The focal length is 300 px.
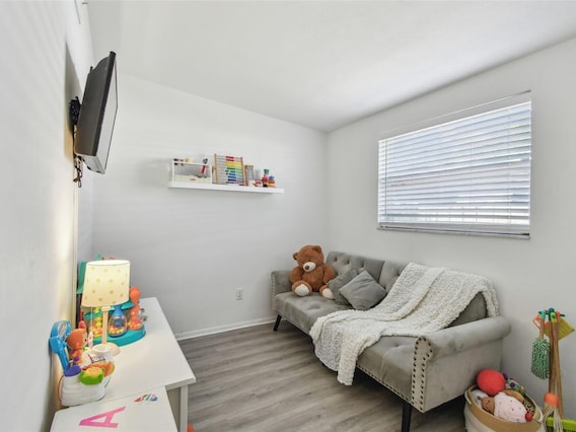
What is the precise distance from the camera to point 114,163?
107 inches

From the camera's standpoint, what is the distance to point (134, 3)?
1.80 meters

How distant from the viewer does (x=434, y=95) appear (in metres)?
2.61

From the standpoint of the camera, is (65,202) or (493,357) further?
(493,357)

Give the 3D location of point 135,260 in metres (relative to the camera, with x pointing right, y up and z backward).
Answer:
(-1.40, -0.41, -2.81)

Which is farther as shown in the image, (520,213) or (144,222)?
(144,222)

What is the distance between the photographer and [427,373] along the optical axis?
63.7 inches

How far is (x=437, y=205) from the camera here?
258 cm

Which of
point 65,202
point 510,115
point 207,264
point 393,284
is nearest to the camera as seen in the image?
point 65,202

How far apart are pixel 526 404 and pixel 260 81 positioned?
298cm

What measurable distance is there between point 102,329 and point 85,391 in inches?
19.1

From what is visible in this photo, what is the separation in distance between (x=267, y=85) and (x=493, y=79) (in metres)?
1.82

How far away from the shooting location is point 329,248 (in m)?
3.93

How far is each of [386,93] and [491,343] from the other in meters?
2.17

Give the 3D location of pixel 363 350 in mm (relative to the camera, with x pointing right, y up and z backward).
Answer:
(521, -921, -2023)

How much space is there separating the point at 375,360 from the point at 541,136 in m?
1.85

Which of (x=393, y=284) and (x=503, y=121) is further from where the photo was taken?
(x=393, y=284)

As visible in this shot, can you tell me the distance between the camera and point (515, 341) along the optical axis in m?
2.01

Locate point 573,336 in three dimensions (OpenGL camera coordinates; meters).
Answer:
(1.73, -0.73, -1.73)

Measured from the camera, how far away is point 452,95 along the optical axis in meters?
2.46

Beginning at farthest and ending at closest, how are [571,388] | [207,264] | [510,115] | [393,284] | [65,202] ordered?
1. [207,264]
2. [393,284]
3. [510,115]
4. [571,388]
5. [65,202]

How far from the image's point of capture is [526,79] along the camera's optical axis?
1.99 meters

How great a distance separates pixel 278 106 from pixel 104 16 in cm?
166
